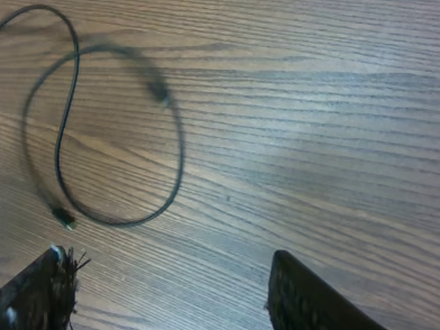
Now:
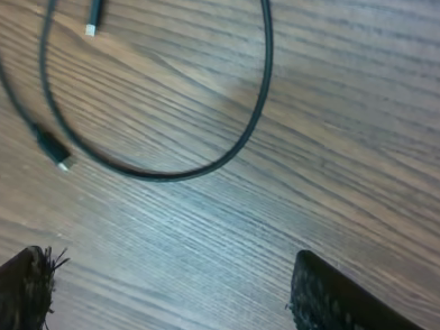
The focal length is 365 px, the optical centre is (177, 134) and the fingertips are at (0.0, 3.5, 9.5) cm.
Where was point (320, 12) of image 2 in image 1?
[208, 111]
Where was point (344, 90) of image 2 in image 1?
[229, 151]
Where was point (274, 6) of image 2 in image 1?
[183, 111]
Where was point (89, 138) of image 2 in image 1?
[87, 205]
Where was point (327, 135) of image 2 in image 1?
[226, 180]
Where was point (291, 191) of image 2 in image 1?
[213, 220]
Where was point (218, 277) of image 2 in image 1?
[178, 295]
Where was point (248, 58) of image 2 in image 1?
[174, 141]
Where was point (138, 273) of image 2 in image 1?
[124, 303]
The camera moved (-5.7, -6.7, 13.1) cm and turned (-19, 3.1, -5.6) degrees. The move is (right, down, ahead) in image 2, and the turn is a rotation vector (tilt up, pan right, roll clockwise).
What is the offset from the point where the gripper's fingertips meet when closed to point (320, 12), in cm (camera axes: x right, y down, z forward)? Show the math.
In image 1: (208, 111)
Lens distortion: small
With the camera's turn undone = (208, 111) rotated by (19, -3.1, 5.6) degrees = (198, -15)
Parallax in x = 198 - 320 = -122 px
Pixels from centre = 198 - 177 = 21 px
Depth = (focal length * move right - pixels from centre * move ahead) / parallax = (365 * (-5.7) - 21 * 13.1) / (-122) = (-2080.5 - 275.1) / (-122) = -2355.6 / (-122) = 19.3 cm
Right of the camera = (x - centre x) * depth / focal length = (320 - 177) * 19.3 / 365 = 7.6 cm
Down from the camera = (y - centre y) * depth / focal length = (12 - 134) * 19.3 / 365 = -6.5 cm
Offset = (right, down, depth) - fingertips = (7.6, -6.5, 19.3) - (0.0, 3.5, 9.5) = (7.6, -10.0, 9.8) cm
Between the fingers? no
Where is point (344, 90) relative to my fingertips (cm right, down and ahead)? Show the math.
In image 1: (229, 151)
Lens distortion: small
With the camera's turn undone = (229, 151) rotated by (19, -3.1, 5.6) degrees = (215, 32)
Parallax in x = 215 - 344 = -129 px
Pixels from centre = 215 - 177 = 38 px
Depth = (focal length * move right - pixels from centre * move ahead) / parallax = (365 * (-5.7) - 38 * 13.1) / (-129) = (-2080.5 - 497.8) / (-129) = -2578.3 / (-129) = 20.0 cm
Right of the camera = (x - centre x) * depth / focal length = (344 - 177) * 20.0 / 365 = 9.2 cm
Down from the camera = (y - centre y) * depth / focal length = (90 - 134) * 20.0 / 365 = -2.4 cm
Offset = (right, down, depth) - fingertips = (9.2, -2.4, 20.0) - (0.0, 3.5, 9.5) = (9.2, -5.9, 10.5) cm
Between the fingers? no
